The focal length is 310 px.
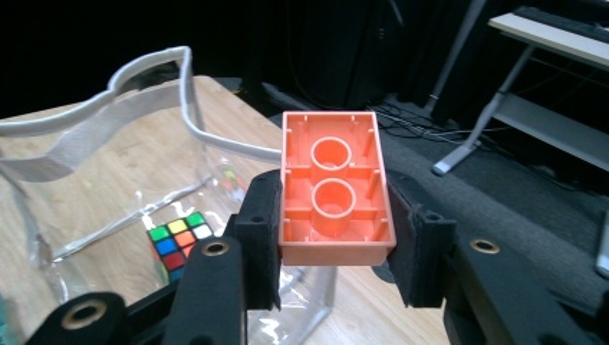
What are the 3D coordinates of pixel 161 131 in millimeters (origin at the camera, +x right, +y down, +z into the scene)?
(-234, -67, 513)

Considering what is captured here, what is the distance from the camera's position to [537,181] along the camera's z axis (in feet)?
5.61

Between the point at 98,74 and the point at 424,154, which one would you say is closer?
the point at 98,74

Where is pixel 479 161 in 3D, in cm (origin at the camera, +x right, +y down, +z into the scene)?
(98.9, -6.0, 176.1)

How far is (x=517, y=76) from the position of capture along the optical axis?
1584 millimetres

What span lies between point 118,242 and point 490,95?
1.99 metres

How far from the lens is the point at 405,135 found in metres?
1.84

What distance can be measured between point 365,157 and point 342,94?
1627mm

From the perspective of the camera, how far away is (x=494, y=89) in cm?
176.0

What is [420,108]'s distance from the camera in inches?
83.52

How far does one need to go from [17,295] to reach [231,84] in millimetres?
1547

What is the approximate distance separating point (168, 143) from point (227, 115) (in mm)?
124

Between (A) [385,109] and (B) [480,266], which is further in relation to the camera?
(A) [385,109]

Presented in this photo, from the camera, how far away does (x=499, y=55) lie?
1.69 m

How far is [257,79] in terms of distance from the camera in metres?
1.69

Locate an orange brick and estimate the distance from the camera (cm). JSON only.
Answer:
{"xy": [333, 190], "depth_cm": 9.7}

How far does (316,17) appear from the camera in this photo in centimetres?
146.0

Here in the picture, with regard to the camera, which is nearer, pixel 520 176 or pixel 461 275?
pixel 461 275

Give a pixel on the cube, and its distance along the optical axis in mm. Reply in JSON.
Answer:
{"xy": [178, 240], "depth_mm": 305}
